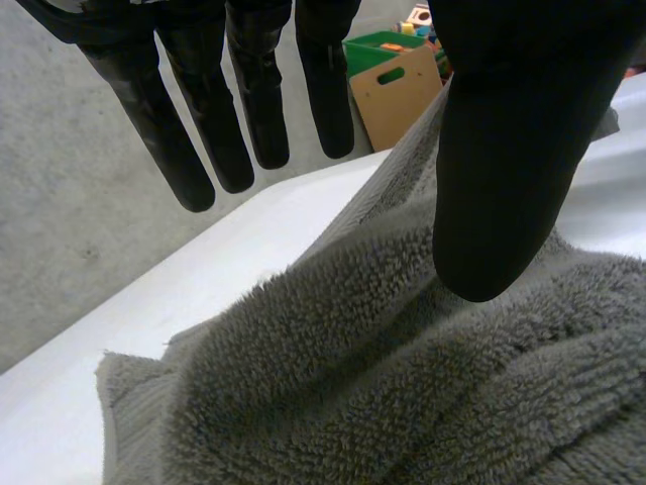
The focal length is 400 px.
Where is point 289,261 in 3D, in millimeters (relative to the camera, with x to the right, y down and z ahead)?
(-37, 16, 422)

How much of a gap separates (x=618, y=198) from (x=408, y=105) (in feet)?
3.712

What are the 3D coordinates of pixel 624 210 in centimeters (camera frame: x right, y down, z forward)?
(19.5, -2.3, 25.4)

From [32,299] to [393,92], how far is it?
44.91 inches

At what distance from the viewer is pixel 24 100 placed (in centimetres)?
56.5

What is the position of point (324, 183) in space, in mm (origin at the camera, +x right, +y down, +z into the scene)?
(1, -110, 697)

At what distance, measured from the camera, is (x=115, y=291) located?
63.2 centimetres

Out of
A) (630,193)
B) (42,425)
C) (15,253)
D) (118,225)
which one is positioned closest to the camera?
(630,193)

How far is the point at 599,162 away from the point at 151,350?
1.405ft

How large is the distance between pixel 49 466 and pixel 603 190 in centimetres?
43.3

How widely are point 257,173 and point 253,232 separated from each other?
0.379 meters

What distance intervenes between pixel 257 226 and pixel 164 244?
0.694 feet

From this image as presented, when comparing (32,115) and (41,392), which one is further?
(32,115)

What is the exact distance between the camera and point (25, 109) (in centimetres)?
56.5

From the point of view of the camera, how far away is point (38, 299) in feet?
1.800

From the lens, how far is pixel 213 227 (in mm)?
775

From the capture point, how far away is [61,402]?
1.149 ft

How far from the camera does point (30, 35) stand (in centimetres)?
58.3

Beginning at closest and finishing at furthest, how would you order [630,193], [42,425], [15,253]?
[630,193] < [42,425] < [15,253]

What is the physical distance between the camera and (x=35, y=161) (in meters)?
0.567

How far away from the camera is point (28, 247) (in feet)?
1.795

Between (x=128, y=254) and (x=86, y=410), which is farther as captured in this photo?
(x=128, y=254)
